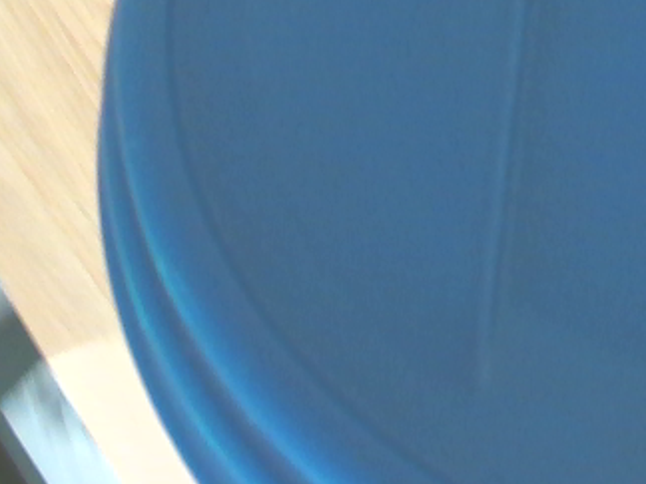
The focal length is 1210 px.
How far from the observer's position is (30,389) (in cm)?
66.7

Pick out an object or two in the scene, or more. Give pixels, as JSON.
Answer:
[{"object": "blue lid", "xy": [573, 263]}]

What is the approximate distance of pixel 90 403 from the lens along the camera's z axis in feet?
1.64

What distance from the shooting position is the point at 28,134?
0.46m

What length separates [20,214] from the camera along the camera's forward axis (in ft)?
1.56

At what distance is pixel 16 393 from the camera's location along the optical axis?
67.3cm

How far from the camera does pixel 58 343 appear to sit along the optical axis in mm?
493

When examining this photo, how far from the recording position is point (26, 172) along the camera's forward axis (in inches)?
18.47

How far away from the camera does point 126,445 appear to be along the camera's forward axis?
506 millimetres
